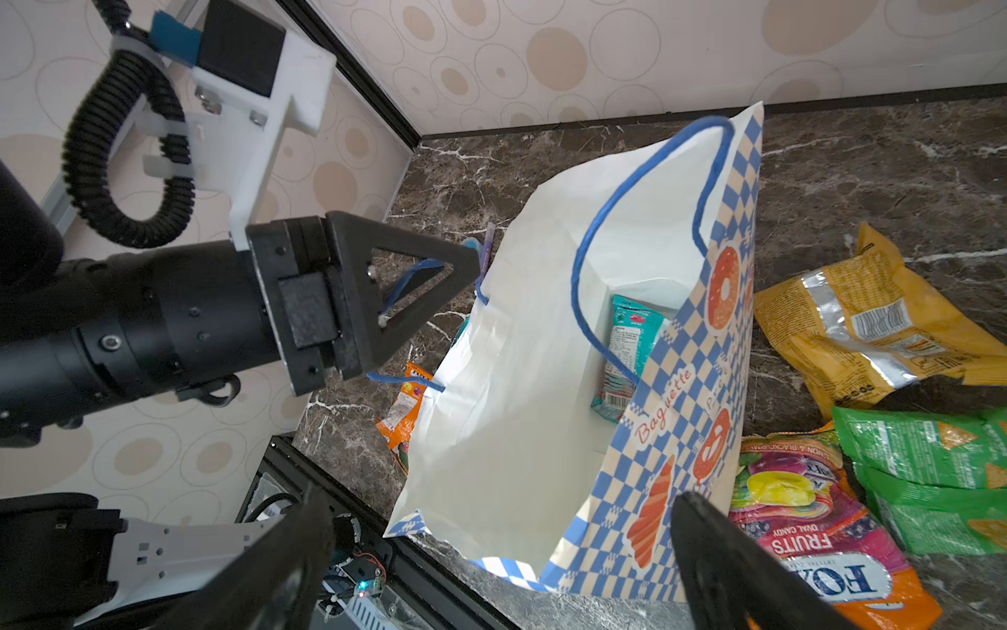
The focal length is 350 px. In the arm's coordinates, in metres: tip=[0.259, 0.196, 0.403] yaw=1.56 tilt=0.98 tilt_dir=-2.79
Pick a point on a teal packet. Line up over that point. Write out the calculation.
Teal packet: at (638, 322)
Where the gripper would land: (588, 498)
Gap right in the image ~ 0.013 m
Gap up in the image ~ 0.172 m
Image right, in the arm's axes = (cos(yaw), sin(yaw)) = (cos(1.56), sin(1.56)) = (0.011, 1.000)
Image up, in the arm's axes = (-sin(yaw), cos(yaw)) = (-1.000, 0.011)
Move = gap right * image right + gap up * image up = 0.013 * (0.011, 1.000) + 0.172 * (-1.000, 0.011) = (-0.172, 0.015) m
Target = tip + move = (0.259, 0.196) + (-0.172, 0.015) = (0.087, 0.211) m
Distance to move = sqrt((-0.172)**2 + 0.015**2) = 0.173 m
Lined up already (within 0.02 m)? 0.173 >= 0.02, so no
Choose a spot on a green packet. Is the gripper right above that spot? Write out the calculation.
Green packet: at (921, 449)
Where the gripper would land: (588, 498)
Gap right in the image ~ 0.210 m
Gap up in the image ~ 0.027 m
Image right, in the arm's axes = (cos(yaw), sin(yaw)) = (cos(1.56), sin(1.56)) = (0.011, 1.000)
Image up, in the arm's axes = (-sin(yaw), cos(yaw)) = (-1.000, 0.011)
Move = gap right * image right + gap up * image up = 0.210 * (0.011, 1.000) + 0.027 * (-1.000, 0.011) = (-0.025, 0.210) m
Target = tip + move = (0.259, 0.196) + (-0.025, 0.210) = (0.234, 0.406) m
Distance to move = sqrt((-0.025)**2 + 0.210**2) = 0.211 m
Lined up (within 0.02 m)? 0.211 >= 0.02, so no
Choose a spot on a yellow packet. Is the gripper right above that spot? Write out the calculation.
Yellow packet: at (858, 322)
Where the gripper would land: (588, 498)
Gap right in the image ~ 0.209 m
Gap up in the image ~ 0.134 m
Image right, in the arm's axes = (cos(yaw), sin(yaw)) = (cos(1.56), sin(1.56)) = (0.011, 1.000)
Image up, in the arm's axes = (-sin(yaw), cos(yaw)) = (-1.000, 0.011)
Move = gap right * image right + gap up * image up = 0.209 * (0.011, 1.000) + 0.134 * (-1.000, 0.011) = (-0.132, 0.210) m
Target = tip + move = (0.259, 0.196) + (-0.132, 0.210) = (0.127, 0.406) m
Distance to move = sqrt((-0.132)**2 + 0.210**2) = 0.248 m
Lined up (within 0.02 m)? 0.248 >= 0.02, so no
